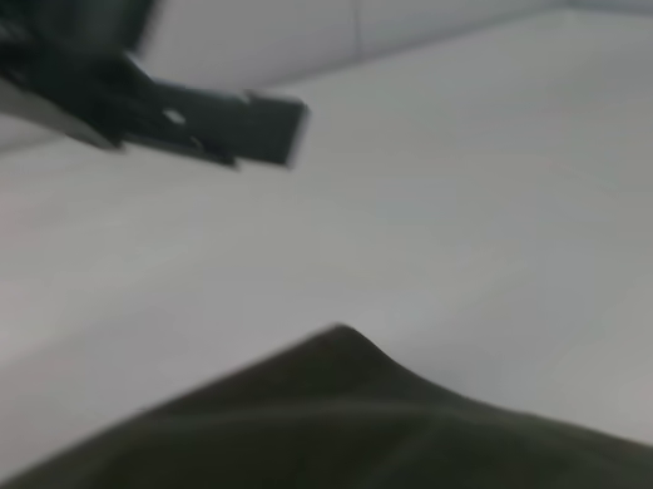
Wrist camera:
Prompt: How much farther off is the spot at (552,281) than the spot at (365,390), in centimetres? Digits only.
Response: 8.1

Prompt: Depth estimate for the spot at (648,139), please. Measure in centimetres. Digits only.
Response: 63.9

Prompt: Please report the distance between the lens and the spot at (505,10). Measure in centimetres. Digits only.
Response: 107.7

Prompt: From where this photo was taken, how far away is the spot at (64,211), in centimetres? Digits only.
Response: 62.0

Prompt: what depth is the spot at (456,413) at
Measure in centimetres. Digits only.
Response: 33.1

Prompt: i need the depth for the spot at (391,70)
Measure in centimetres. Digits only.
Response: 95.9

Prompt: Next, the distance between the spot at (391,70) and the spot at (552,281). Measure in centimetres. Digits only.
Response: 57.6

